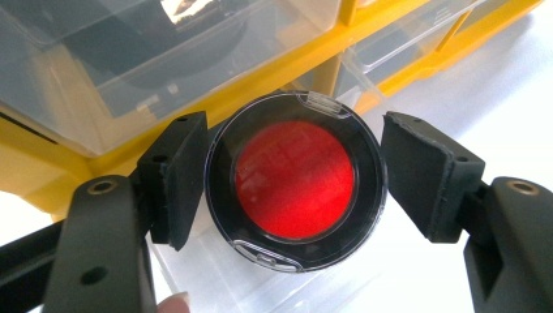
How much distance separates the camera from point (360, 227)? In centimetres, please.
Its depth is about 8.6cm.
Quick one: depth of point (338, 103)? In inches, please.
3.6in from the camera.
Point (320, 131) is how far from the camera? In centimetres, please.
Roughly 9.1cm from the viewpoint.
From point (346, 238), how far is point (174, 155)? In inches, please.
Looks like 2.2in.
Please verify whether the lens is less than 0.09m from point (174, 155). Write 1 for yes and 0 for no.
1
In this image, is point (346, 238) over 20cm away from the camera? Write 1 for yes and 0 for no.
0
